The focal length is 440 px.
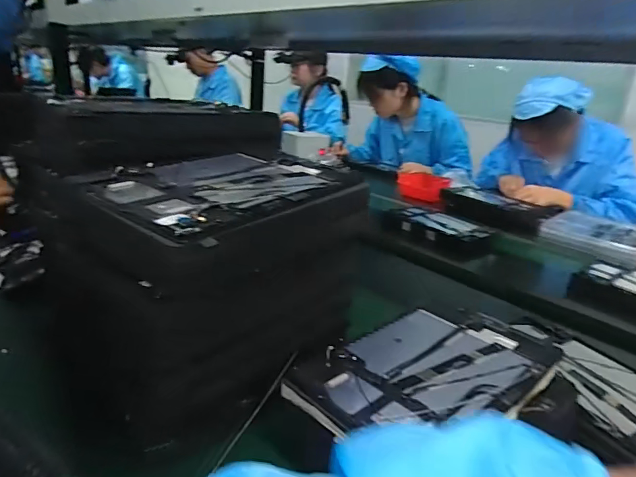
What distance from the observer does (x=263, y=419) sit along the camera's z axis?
40.9cm

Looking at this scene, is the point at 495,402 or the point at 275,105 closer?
the point at 495,402

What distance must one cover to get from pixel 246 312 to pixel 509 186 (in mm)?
1100

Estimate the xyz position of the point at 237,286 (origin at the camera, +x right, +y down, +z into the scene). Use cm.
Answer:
(-7.4, 4.4, 39.9)

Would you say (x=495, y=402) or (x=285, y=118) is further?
(x=285, y=118)

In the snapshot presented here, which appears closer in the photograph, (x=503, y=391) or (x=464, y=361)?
(x=503, y=391)

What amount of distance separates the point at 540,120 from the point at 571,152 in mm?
184

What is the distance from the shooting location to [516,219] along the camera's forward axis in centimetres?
114.6

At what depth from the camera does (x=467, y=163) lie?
5.457ft

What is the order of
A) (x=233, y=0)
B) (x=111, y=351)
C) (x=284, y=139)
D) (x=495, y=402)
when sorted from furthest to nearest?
(x=284, y=139) → (x=233, y=0) → (x=111, y=351) → (x=495, y=402)

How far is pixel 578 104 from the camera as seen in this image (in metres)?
1.196

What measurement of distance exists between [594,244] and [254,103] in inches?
50.14

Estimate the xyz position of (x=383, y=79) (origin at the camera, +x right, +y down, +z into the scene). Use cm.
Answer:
(23.2, -56.8, 154.1)

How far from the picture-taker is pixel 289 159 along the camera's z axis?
0.487 m

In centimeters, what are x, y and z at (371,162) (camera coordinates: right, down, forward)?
(22.1, -31.7, 180.1)

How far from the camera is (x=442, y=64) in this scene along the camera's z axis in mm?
2580

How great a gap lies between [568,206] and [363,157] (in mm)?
865

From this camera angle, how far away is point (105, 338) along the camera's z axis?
418 mm

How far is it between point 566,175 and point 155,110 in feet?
4.152

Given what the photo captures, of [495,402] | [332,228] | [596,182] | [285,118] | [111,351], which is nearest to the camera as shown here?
[495,402]

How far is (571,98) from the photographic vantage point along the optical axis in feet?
3.848

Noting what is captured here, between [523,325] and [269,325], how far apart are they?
385 mm

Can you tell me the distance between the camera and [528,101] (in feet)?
3.989
